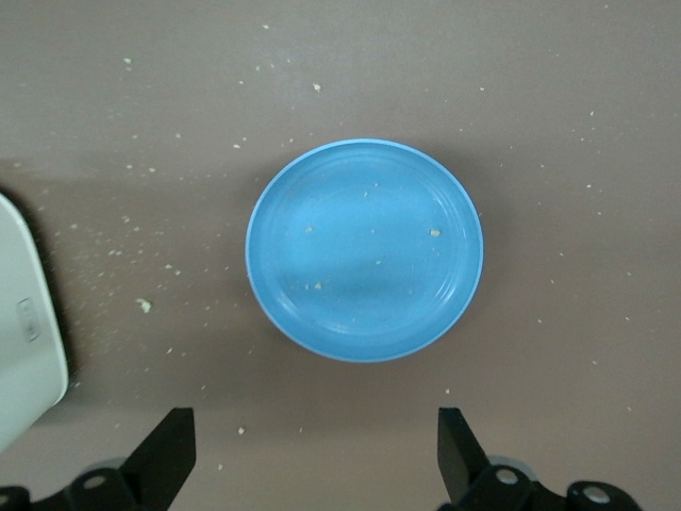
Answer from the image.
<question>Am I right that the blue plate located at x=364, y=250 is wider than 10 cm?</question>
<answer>Yes</answer>
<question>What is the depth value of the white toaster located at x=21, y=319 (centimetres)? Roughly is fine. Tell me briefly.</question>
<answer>Roughly 34 cm from the viewpoint.</answer>
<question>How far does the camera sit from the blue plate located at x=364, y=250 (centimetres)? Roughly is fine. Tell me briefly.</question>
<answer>Approximately 36 cm.</answer>
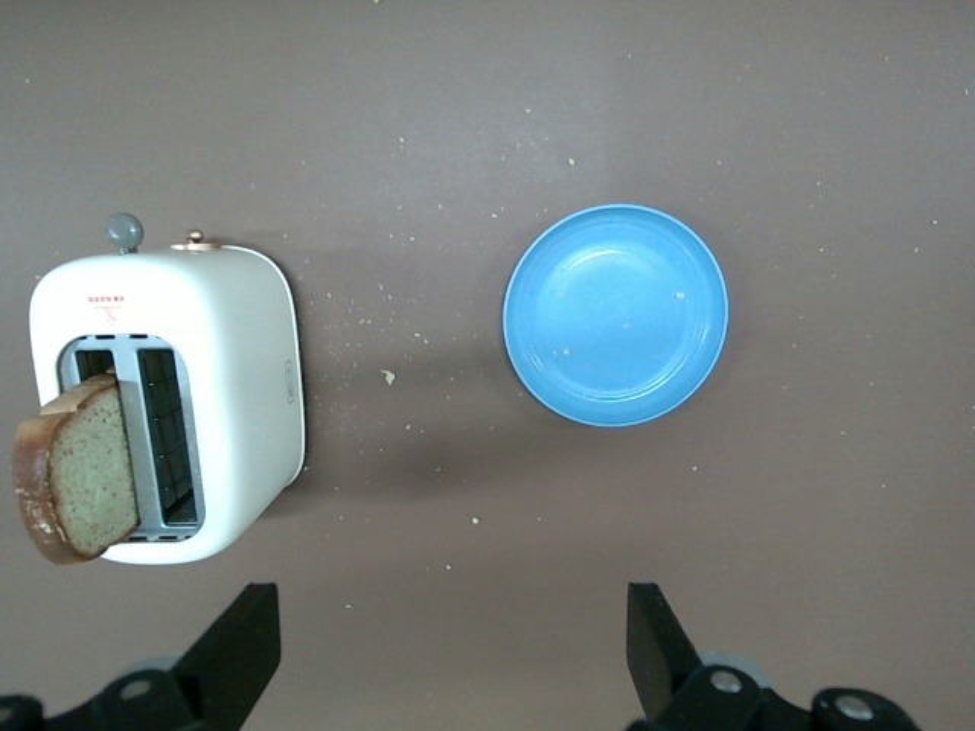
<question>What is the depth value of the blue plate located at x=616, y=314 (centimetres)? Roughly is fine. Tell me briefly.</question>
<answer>Roughly 54 cm from the viewpoint.</answer>
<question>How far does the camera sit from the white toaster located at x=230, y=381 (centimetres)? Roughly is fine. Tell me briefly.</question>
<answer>Approximately 41 cm.</answer>
